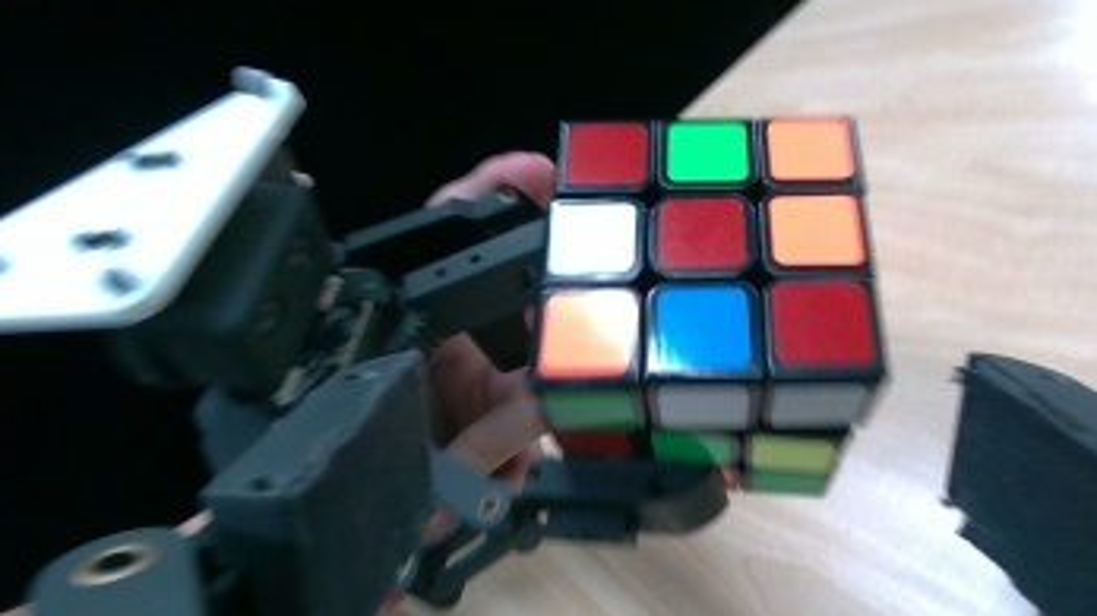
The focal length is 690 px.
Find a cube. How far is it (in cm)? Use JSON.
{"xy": [709, 270], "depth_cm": 11.4}
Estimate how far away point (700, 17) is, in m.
1.125
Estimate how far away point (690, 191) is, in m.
0.122
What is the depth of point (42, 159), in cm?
75.7
